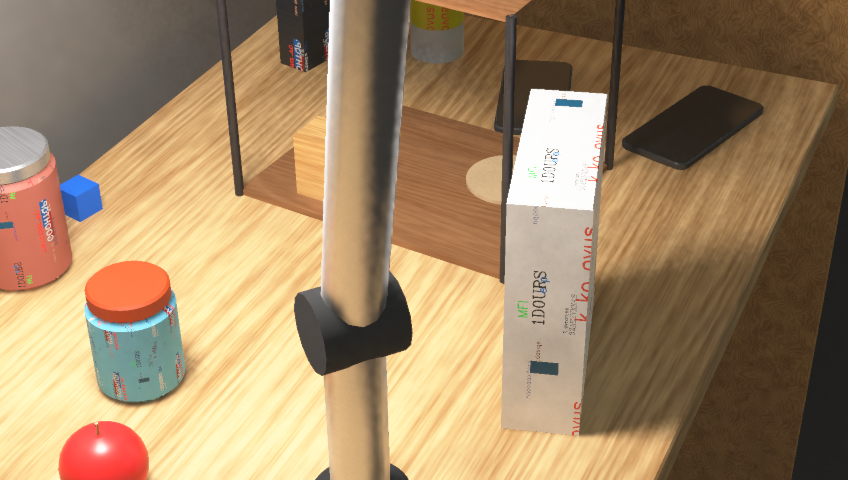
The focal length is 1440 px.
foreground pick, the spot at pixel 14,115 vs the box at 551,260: the box at 551,260
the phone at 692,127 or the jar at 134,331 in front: the jar
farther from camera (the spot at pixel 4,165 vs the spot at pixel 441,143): the spot at pixel 441,143
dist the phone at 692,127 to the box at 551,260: 0.51 m
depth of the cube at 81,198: 1.33 m
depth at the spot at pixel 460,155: 1.42 m
